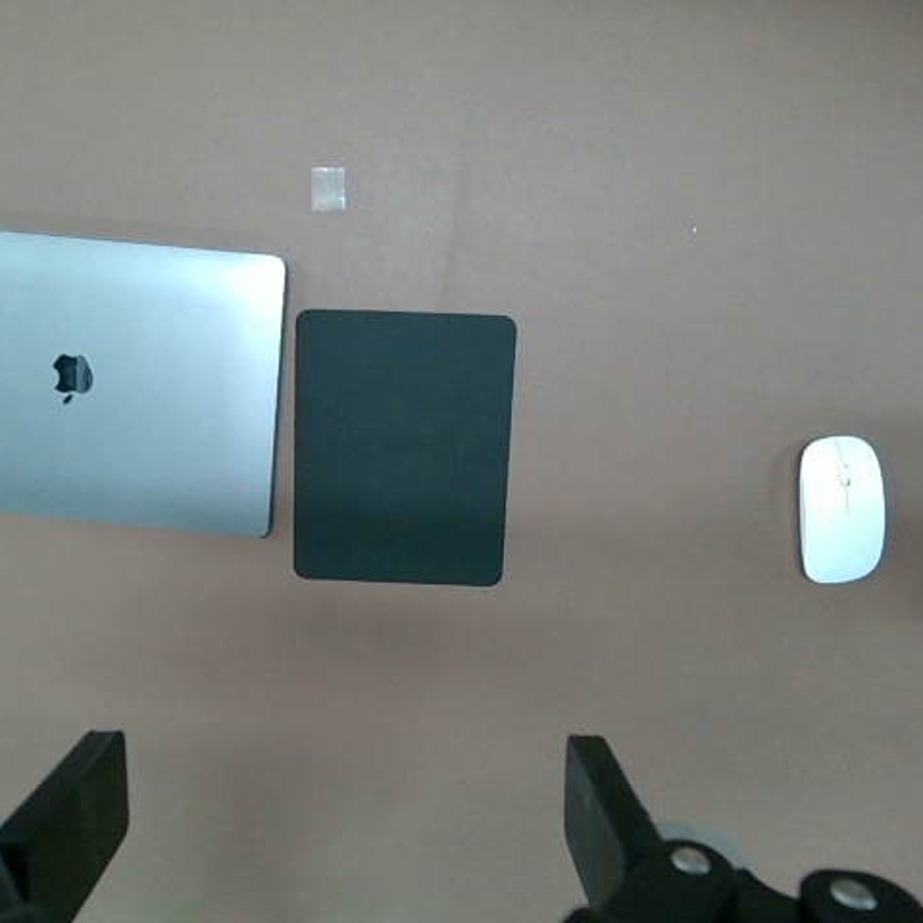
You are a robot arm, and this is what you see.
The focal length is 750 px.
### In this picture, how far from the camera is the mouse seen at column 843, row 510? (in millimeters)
Maybe 542 mm.

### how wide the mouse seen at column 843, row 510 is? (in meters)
That'd be about 0.063 m.

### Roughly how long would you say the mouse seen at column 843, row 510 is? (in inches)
Roughly 4.3 in at its longest.

